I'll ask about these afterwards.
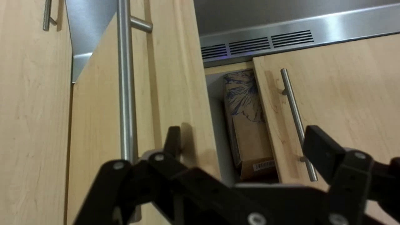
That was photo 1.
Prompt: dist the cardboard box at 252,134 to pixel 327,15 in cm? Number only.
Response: 30.0

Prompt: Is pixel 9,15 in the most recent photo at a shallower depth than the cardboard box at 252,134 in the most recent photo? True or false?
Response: false

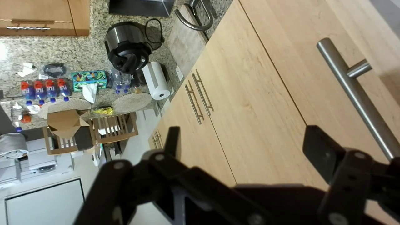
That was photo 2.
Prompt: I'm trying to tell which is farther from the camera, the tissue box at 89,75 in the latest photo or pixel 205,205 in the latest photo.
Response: tissue box at 89,75 in the latest photo

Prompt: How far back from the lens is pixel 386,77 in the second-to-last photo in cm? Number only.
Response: 43.9

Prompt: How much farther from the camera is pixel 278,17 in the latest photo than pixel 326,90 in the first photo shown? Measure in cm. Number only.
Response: 14.5

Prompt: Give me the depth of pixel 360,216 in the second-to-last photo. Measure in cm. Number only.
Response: 7.1

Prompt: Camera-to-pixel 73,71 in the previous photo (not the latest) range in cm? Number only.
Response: 48.3

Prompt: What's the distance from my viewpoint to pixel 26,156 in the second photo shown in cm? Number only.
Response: 412.3

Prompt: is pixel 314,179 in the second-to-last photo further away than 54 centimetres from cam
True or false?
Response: false

